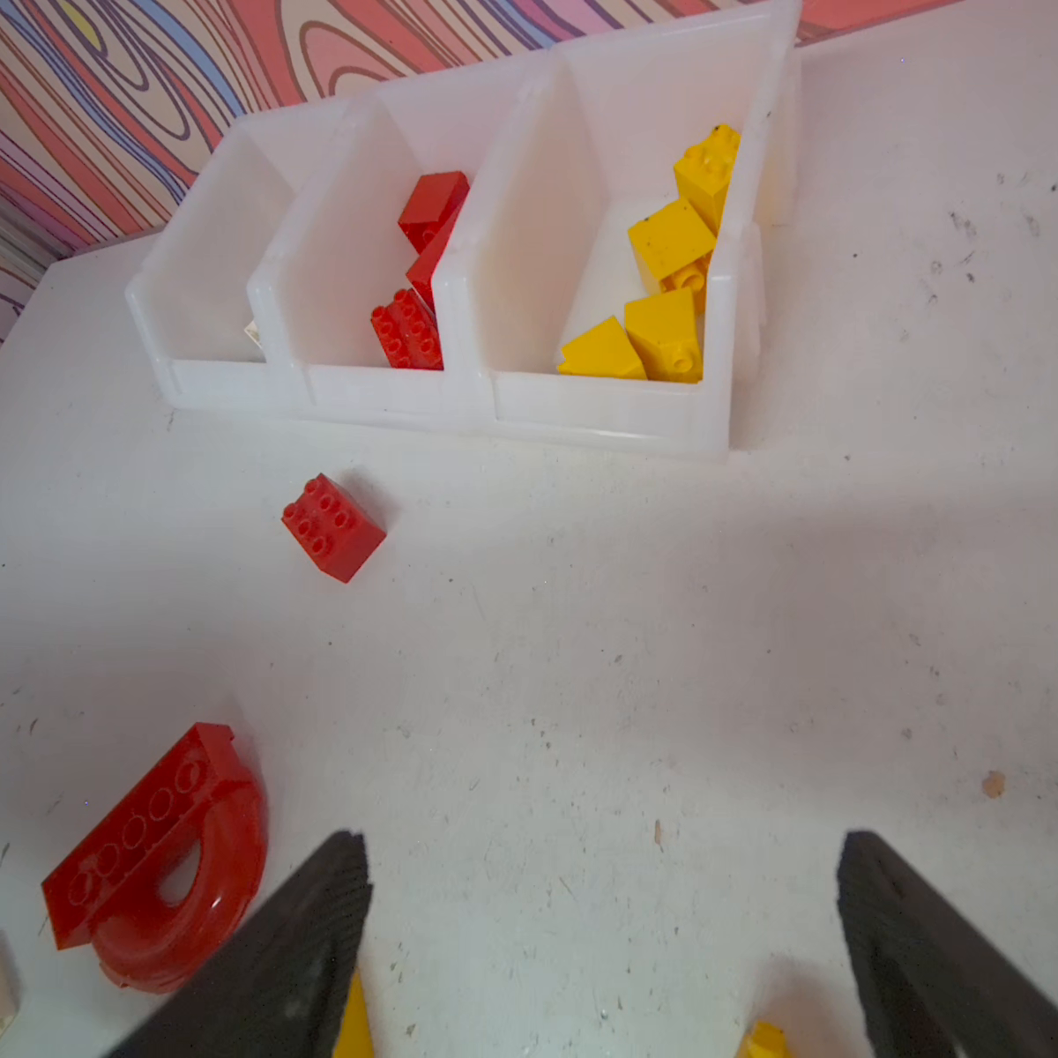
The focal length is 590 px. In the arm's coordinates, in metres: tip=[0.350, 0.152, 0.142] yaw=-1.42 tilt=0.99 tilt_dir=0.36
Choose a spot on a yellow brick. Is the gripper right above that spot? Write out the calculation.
Yellow brick: pixel (659, 317)
Spot straight below the gripper: (720, 870)
Offset right in the picture ≈ -0.001 m
Offset up in the picture ≈ 0.204 m
Picture right, in the arm's axes = (cos(yaw), sin(yaw)) = (cos(-1.42), sin(-1.42)) = (0.150, -0.989)
Picture up, in the arm's axes = (-sin(yaw), cos(yaw)) = (0.989, 0.150)
Move = offset right × picture right + offset up × picture up = -0.001 × (0.150, -0.989) + 0.204 × (0.989, 0.150) = (0.202, 0.032) m
New position = tip + move = (0.350, 0.152) + (0.202, 0.032) = (0.552, 0.184) m
Distance to move = √(0.202² + 0.032²) = 0.205 m
Lined up (within 0.02 m)? 0.205 ≥ 0.02, so no
